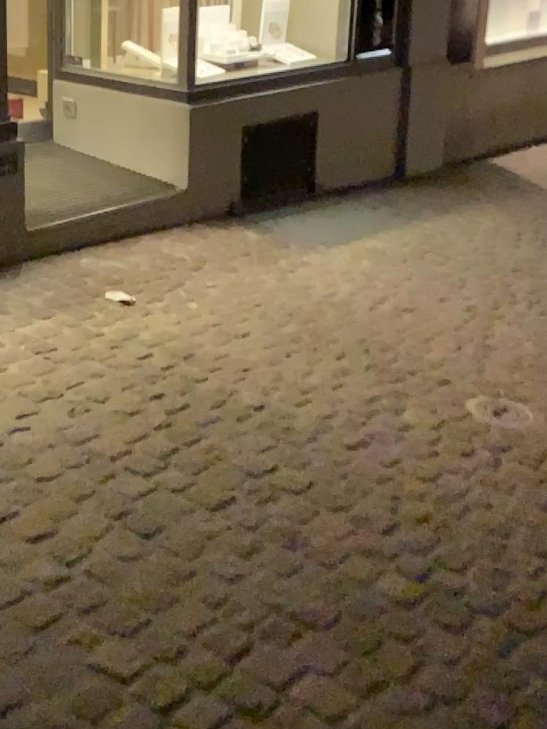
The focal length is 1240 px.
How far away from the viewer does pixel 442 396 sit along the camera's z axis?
3.77 meters

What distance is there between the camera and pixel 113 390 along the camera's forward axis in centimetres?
353

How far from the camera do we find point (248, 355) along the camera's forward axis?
390 cm

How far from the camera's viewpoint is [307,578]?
2.71 m

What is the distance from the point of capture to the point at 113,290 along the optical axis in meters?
4.29

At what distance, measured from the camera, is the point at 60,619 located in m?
2.45

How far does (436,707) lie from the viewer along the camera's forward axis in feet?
7.73

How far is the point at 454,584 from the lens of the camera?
109 inches

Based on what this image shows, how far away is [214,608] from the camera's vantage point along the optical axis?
2555mm

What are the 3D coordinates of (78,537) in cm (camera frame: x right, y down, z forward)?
(-42, 37, 275)
